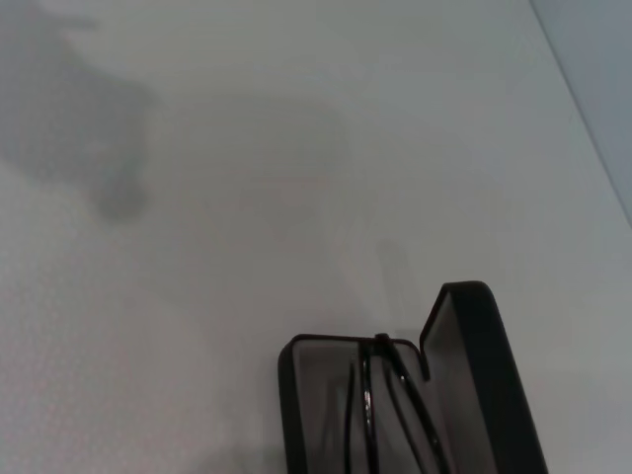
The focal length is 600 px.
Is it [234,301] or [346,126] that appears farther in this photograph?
[346,126]

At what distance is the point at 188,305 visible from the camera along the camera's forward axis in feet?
0.864

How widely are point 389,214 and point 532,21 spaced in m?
0.314

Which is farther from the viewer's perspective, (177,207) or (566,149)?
(566,149)

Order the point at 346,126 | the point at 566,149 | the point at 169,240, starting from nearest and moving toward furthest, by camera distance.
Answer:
the point at 169,240 < the point at 346,126 < the point at 566,149

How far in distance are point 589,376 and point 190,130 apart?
26.9 cm

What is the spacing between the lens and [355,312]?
0.302 metres

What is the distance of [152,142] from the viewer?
0.294 m

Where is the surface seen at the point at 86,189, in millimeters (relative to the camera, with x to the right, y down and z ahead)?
(-105, -22, 269)

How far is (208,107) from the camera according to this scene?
32.1 cm

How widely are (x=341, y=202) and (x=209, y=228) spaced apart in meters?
0.080

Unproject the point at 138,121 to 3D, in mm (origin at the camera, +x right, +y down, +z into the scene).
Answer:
(-91, -57, 296)

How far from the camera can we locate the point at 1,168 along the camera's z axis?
0.256 m

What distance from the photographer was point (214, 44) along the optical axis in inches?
13.56

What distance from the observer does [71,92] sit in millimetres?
288

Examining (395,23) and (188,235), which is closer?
(188,235)

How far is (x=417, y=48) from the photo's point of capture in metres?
0.433

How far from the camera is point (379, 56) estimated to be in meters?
0.408

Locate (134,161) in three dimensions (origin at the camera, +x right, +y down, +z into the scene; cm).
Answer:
(-8.9, -3.7, 28.5)

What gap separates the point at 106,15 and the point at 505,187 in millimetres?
266

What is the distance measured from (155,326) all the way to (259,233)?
0.231ft

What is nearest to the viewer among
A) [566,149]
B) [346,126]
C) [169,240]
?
[169,240]

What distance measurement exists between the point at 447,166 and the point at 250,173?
0.141m
